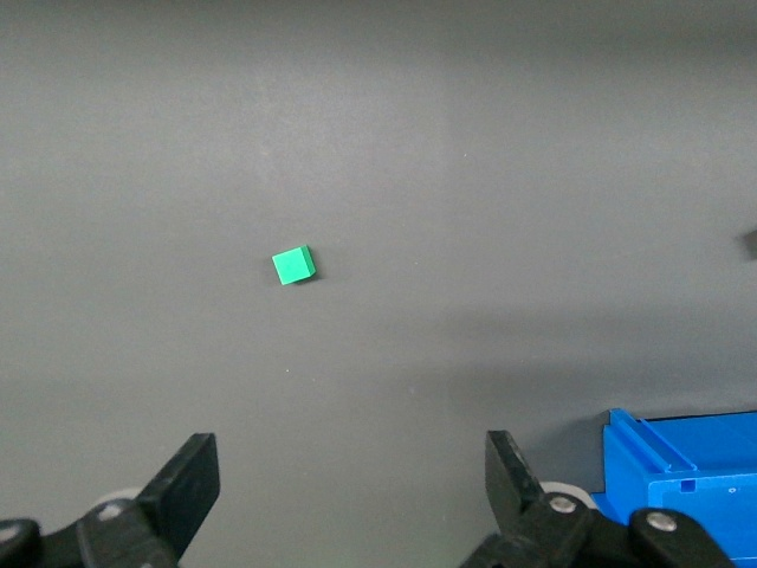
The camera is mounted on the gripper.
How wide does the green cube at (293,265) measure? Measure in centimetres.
Just about 4.1 cm.
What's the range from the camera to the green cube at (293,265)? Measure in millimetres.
Maybe 524 mm.
